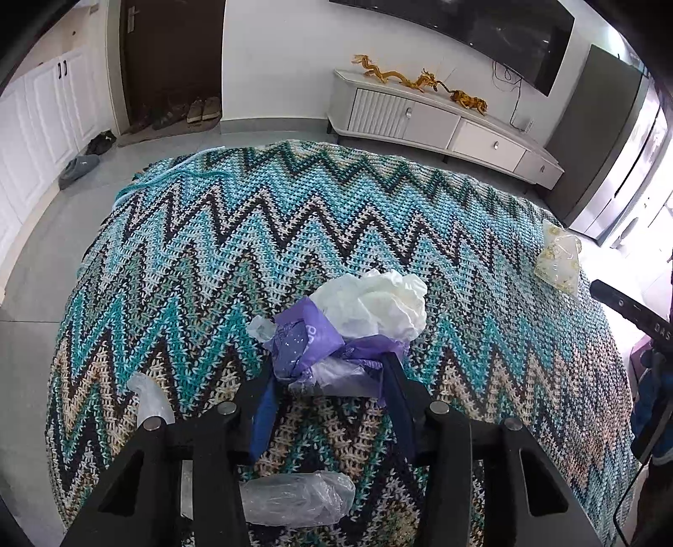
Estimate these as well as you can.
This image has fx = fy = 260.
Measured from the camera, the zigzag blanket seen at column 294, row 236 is 17.6 cm away.
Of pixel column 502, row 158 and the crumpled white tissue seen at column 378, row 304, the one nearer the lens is the crumpled white tissue seen at column 378, row 304.
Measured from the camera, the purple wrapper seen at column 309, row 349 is 10.0 cm away.
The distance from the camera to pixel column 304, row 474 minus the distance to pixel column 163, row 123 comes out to -108.9 cm.
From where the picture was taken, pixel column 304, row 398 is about 12.0 cm away.
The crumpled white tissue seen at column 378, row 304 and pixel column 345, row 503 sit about 9.7 cm from each other.
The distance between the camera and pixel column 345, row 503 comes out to 8.4 cm.
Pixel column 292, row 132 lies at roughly 122.7 cm from the camera.
